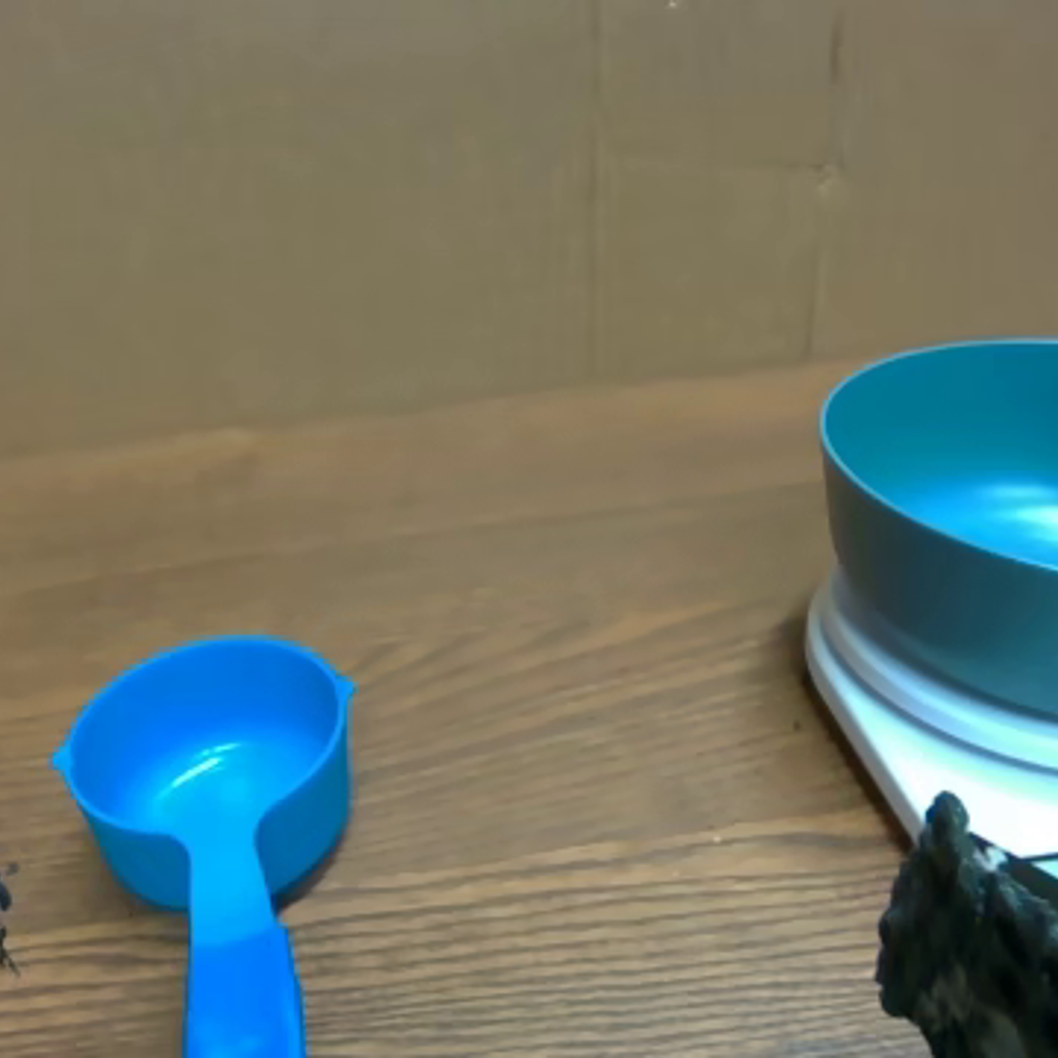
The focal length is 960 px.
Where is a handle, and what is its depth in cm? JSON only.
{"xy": [239, 988], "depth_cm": 21.5}
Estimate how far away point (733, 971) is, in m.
0.260
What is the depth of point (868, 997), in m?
0.251
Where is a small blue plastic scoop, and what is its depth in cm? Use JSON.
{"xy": [201, 759], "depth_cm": 33.6}
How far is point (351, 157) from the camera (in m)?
0.539
